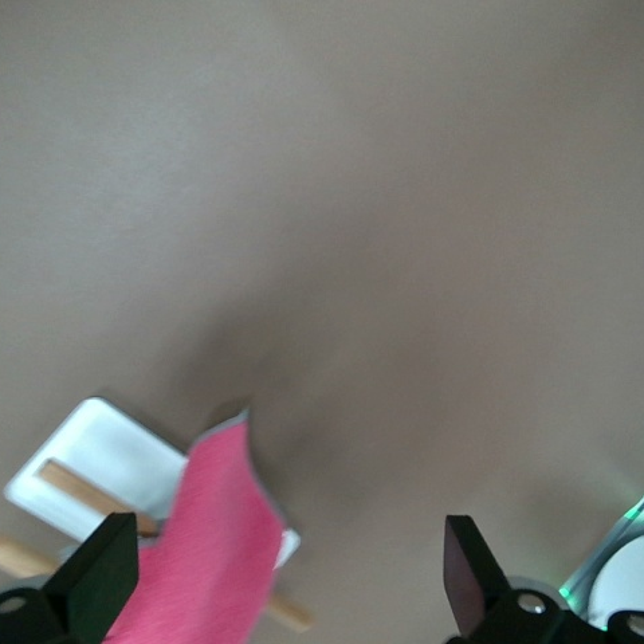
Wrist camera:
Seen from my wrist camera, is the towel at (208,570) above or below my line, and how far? 12cm down
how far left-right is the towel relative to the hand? 7cm left
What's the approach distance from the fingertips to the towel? 18cm
